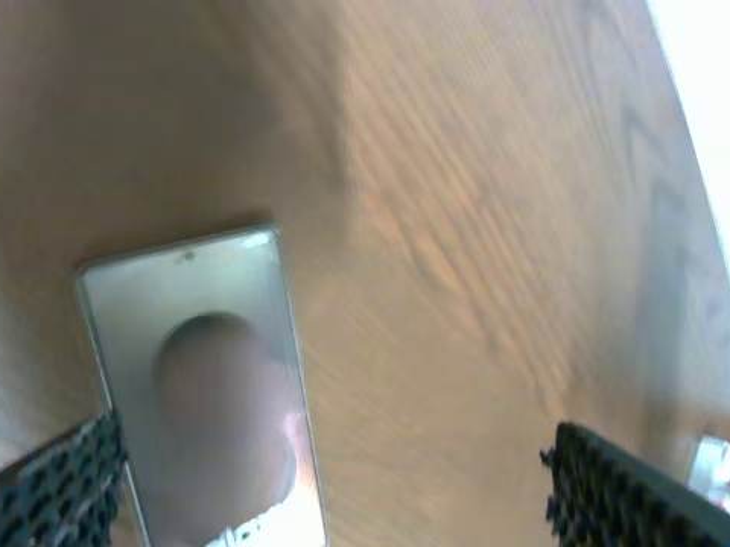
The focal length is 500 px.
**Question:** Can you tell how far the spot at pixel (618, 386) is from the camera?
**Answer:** ~18.8 inches

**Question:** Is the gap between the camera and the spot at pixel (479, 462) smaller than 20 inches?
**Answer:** yep

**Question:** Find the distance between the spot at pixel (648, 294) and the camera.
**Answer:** ~19.7 inches

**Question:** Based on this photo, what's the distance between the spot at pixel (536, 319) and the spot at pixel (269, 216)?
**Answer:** ~9.1 inches

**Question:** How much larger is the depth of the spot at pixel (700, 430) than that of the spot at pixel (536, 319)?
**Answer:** ~12.3 inches

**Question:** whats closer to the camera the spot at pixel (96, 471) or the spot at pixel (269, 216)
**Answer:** the spot at pixel (96, 471)

